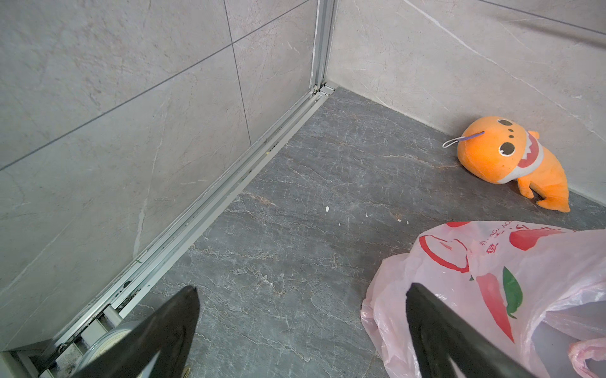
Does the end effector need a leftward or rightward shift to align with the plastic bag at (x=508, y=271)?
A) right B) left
A
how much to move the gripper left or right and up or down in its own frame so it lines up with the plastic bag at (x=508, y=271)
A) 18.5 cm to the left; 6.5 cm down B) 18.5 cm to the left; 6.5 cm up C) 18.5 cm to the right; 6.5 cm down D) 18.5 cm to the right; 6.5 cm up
C
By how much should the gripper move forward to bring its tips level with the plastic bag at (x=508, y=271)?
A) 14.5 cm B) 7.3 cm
B
